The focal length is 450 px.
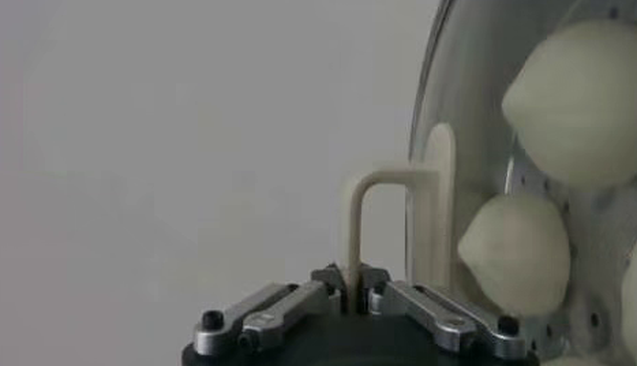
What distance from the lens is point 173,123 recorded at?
0.494 meters

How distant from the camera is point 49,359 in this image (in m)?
0.514

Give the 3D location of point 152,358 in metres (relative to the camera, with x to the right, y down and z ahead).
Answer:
(-0.186, 0.195, 0.515)

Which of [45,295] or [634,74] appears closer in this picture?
[634,74]

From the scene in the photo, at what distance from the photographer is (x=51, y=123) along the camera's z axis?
0.496m

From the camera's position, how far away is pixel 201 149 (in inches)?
19.55

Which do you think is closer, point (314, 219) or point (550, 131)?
point (550, 131)

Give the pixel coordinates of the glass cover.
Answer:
[472,73]

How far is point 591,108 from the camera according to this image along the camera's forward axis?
18.1cm

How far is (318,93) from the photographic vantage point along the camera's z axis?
0.492 metres

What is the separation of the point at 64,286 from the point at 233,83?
292 millimetres

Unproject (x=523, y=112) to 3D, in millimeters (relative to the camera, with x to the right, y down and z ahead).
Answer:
(94, -32, 201)

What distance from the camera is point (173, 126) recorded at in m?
0.494

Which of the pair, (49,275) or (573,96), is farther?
(49,275)

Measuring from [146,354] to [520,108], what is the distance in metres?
0.479

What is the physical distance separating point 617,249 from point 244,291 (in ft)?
1.265

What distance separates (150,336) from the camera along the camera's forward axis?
1.683ft

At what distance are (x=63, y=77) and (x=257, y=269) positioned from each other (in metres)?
0.300
